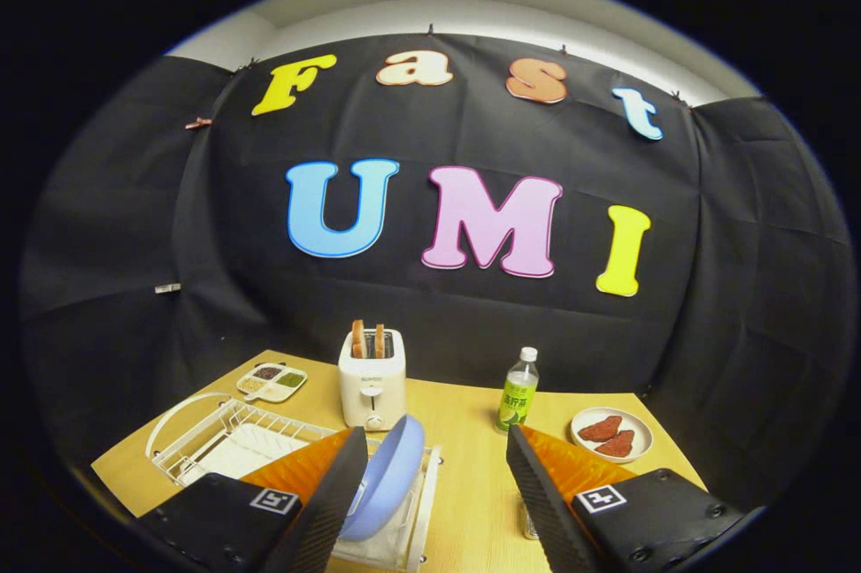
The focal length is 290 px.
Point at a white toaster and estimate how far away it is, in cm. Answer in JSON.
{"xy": [374, 410], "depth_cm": 48.4}
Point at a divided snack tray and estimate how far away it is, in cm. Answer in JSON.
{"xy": [272, 382], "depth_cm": 58.6}
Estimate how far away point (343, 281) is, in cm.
71.7
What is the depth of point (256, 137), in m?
0.583
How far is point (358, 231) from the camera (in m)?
0.674
